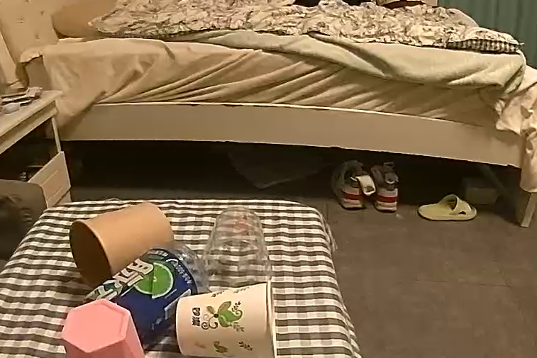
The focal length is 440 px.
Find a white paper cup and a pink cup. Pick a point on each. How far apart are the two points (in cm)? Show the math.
White paper cup: pixel (223, 324), depth ≈ 35.0 cm
Pink cup: pixel (101, 340), depth ≈ 28.4 cm
Difference across the image ≈ 8.3 cm
Depth difference = 35.0 - 28.4 = 6.6 cm
Total distance = √(difference across the image² + depth difference²) = √(8.3² + 6.6²) = 10.6 cm
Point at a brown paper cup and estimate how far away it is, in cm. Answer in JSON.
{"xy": [109, 241], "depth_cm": 41.3}
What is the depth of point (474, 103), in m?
1.229
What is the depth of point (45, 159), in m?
1.455
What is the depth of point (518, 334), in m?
1.015
